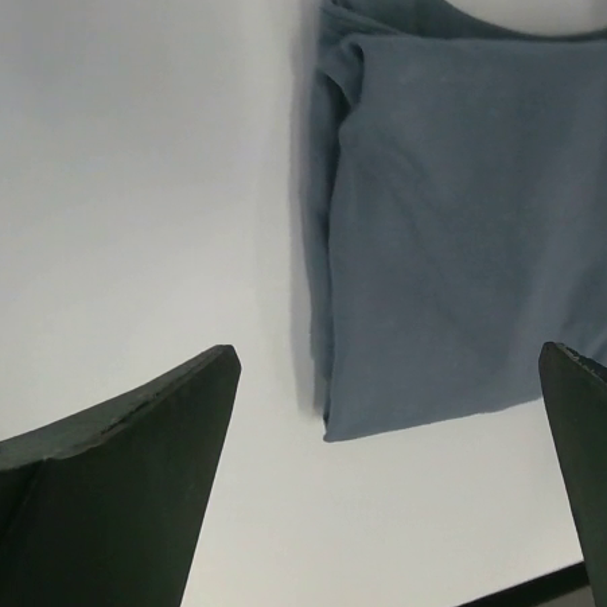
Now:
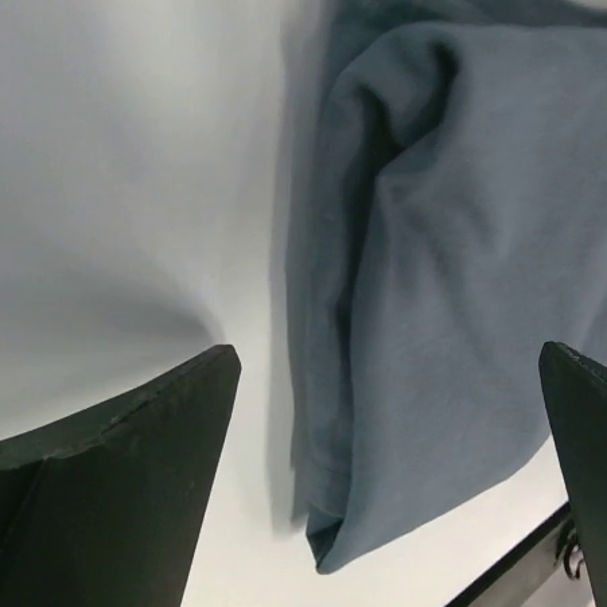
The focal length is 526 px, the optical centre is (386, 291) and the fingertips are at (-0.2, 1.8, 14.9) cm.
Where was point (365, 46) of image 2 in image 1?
[325, 52]
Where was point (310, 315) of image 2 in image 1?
[309, 218]
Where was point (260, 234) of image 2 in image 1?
[279, 162]
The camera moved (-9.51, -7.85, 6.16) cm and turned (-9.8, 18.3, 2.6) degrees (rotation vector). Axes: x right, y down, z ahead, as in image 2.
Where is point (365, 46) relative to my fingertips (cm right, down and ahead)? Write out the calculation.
Same point in image 1: (325, 52)
Lens distortion: small
Corrected for the turn = (325, 52) rotated by (9.8, -18.3, -2.6) degrees = (108, -93)
Shift in x = 108 - 365 = -257 px
Pixels from centre = 108 - 386 = -278 px
Depth = (focal length × move right - pixels from centre × move ahead) / shift = (526 × (-9.51) - (-278) × 6.16) / (-257) = (-5002.26 - (-1712.48)) / (-257) = -3289.78 / (-257) = 12.8 cm
Right of the camera = (x - centre x) × depth / focal length = (365 - 386) × 12.8 / 526 = -0.5 cm
Down from the camera = (y - centre y) × depth / focal length = (46 - 291) × 12.8 / 526 = -6.0 cm
Offset = (right, down, depth) - fingertips = (-0.5, -6.0, 12.8) - (-0.2, 1.8, 14.9) = (-0.3, -7.8, -2.1) cm
Between the fingers? no
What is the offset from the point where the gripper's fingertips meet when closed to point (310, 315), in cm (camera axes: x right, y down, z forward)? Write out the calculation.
Same point in image 1: (309, 218)
Lens distortion: small
Corrected for the turn = (309, 218) rotated by (9.8, -18.3, -2.6) degrees = (108, 117)
Shift in x = 108 - 310 = -202 px
Pixels from centre = 108 - 386 = -278 px
Depth = (focal length × move right - pixels from centre × move ahead) / shift = (526 × (-9.51) - (-278) × 6.16) / (-202) = (-5002.26 - (-1712.48)) / (-202) = -3289.78 / (-202) = 16.3 cm
Right of the camera = (x - centre x) × depth / focal length = (310 - 386) × 16.3 / 526 = -2.4 cm
Down from the camera = (y - centre y) × depth / focal length = (315 - 291) × 16.3 / 526 = 0.7 cm
Offset = (right, down, depth) - fingertips = (-2.4, 0.7, 16.3) - (-0.2, 1.8, 14.9) = (-2.2, -1.1, 1.4) cm
Between the fingers? no
